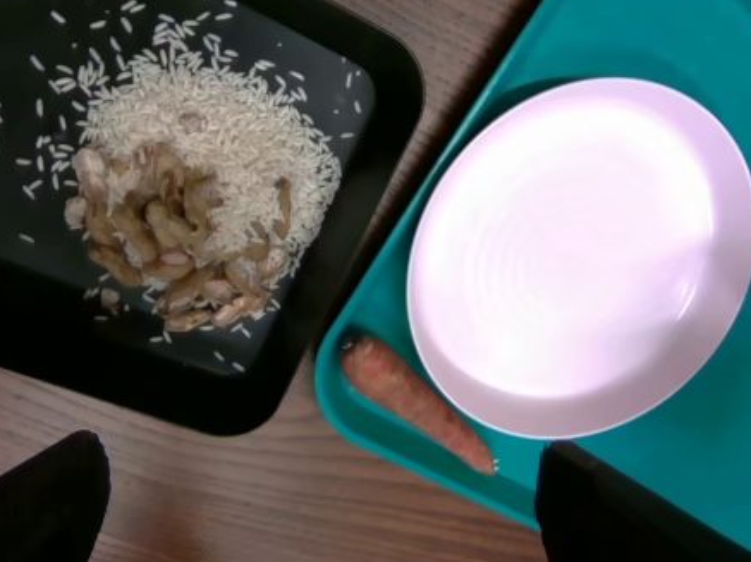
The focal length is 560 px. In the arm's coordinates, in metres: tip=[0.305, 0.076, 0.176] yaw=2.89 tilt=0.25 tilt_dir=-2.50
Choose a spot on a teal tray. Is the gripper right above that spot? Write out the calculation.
Teal tray: pixel (707, 23)
Spot straight below the gripper: (265, 244)
Error right in the image ≈ 0.216 m
Error up in the image ≈ 0.103 m
Image right, in the arm's axes = (cos(yaw), sin(yaw)) = (cos(2.89), sin(2.89)) = (-0.969, 0.249)
Image up, in the arm's axes = (-sin(yaw), cos(yaw)) = (-0.249, -0.969)
Move = error right · image right + error up · image up = 0.216 · (-0.969, 0.249) + 0.103 · (-0.249, -0.969) = (-0.235, -0.046) m
New position = tip + move = (0.305, 0.076) + (-0.235, -0.046) = (0.070, 0.030) m
Distance to move = √((-0.235)² + (-0.046)²) = 0.239 m
Lined up (within 0.02 m)? 0.239 ≥ 0.02, so no
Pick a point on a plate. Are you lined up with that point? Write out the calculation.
Plate: pixel (588, 231)
Spot straight below the gripper: (265, 244)
Error right in the image ≈ 0.165 m
Error up in the image ≈ 0.001 m
Image right, in the arm's axes = (cos(yaw), sin(yaw)) = (cos(2.89), sin(2.89)) = (-0.969, 0.249)
Image up, in the arm's axes = (-sin(yaw), cos(yaw)) = (-0.249, -0.969)
Move = error right · image right + error up · image up = 0.165 · (-0.969, 0.249) + 0.001 · (-0.249, -0.969) = (-0.160, 0.040) m
New position = tip + move = (0.305, 0.076) + (-0.160, 0.040) = (0.145, 0.116) m
Distance to move = √((-0.160)² + 0.040²) = 0.165 m
Lined up (within 0.02 m)? 0.165 ≥ 0.02, so no
